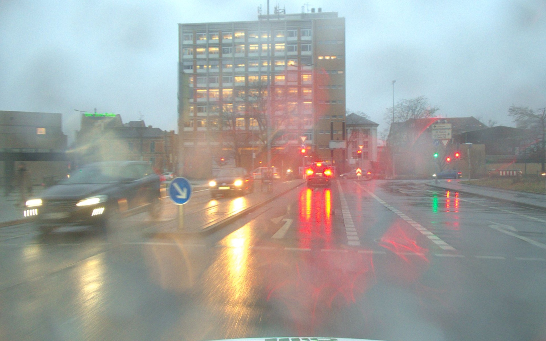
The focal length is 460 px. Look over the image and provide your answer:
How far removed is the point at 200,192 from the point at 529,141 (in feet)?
187

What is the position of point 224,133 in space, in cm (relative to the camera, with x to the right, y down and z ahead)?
(-120, -74, 1042)

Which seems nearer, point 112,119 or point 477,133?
point 112,119

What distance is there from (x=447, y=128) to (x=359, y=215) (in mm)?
15819

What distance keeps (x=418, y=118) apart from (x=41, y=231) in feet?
121

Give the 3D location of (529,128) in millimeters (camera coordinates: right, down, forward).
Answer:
(31078, -4625, 56608)

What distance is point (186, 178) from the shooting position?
1031 centimetres

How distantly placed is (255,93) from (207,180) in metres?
2.16

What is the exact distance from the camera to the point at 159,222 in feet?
33.5

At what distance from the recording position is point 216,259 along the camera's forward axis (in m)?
10.2

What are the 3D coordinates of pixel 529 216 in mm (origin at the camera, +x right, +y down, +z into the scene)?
(31033, 5772, 56542)

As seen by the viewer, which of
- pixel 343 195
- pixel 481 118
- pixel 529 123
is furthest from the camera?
pixel 529 123

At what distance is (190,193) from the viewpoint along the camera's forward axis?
10264 millimetres

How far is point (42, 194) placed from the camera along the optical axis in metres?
10.4

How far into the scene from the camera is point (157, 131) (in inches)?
401

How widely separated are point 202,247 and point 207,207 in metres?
0.85

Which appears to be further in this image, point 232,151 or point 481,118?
point 481,118

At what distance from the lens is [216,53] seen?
33.5 ft

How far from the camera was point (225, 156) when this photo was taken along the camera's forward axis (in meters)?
10.5

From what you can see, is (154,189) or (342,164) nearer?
(154,189)

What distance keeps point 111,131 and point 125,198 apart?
1.43m

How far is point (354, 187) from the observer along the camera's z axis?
165ft

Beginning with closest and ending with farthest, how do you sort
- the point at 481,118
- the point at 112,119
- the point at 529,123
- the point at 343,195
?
the point at 112,119 → the point at 481,118 → the point at 343,195 → the point at 529,123
